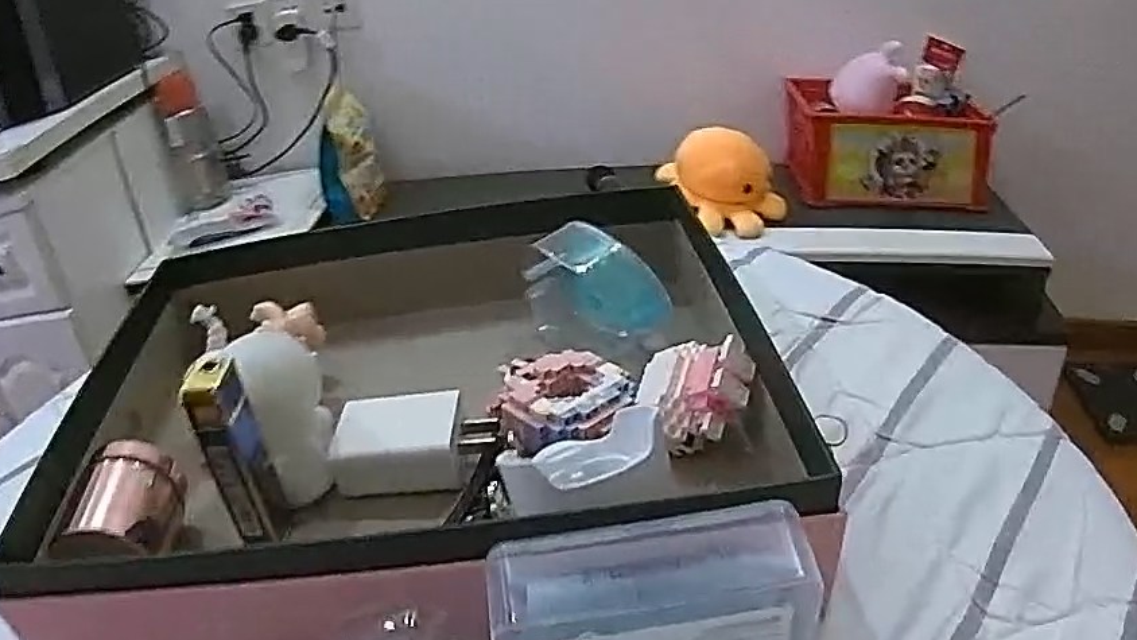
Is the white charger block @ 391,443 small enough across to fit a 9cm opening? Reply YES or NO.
YES

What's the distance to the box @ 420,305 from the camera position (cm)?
Looks like 43.7cm.

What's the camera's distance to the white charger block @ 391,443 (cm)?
Its depth is about 31.6cm.

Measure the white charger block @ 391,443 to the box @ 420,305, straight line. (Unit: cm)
About 14.2cm apart.

